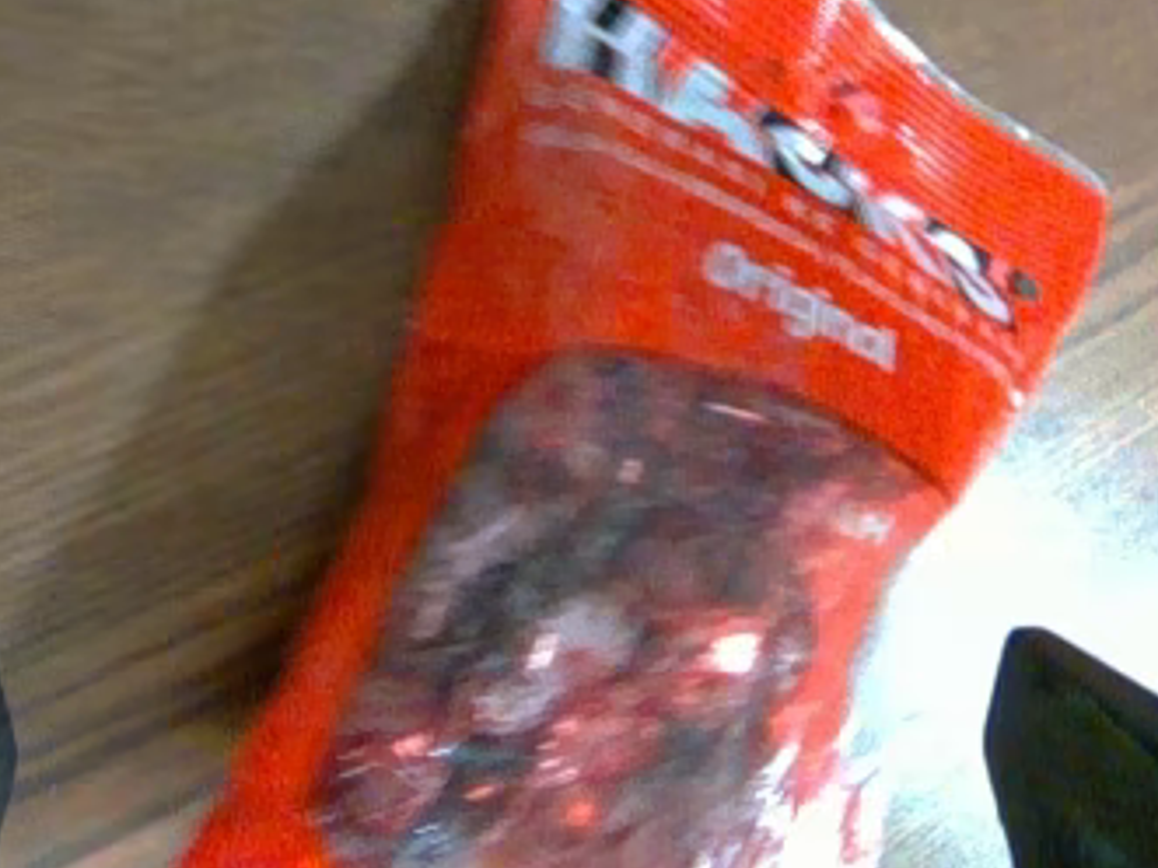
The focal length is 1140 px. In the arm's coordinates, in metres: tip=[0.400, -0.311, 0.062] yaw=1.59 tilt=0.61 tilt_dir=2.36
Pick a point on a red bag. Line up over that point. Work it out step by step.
Red bag: pixel (764, 260)
Where the gripper would land: (271, 518)
Error right in the picture: about 0.058 m
Error up in the picture: about 0.036 m
Picture right, in the arm's axes = (cos(yaw), sin(yaw)) = (cos(1.59), sin(1.59)) = (-0.019, 1.000)
Picture up, in the arm's axes = (-sin(yaw), cos(yaw)) = (-1.000, -0.019)
Move = error right * picture right + error up * picture up = 0.058 * (-0.019, 1.000) + 0.036 * (-1.000, -0.019) = (-0.037, 0.057) m
New position = tip + move = (0.400, -0.311) + (-0.037, 0.057) = (0.363, -0.254) m
Length of the move = sqrt((-0.037)^2 + 0.057^2) = 0.068 m
Lined up before the move (within 0.02 m)? 0.068 >= 0.02, so no
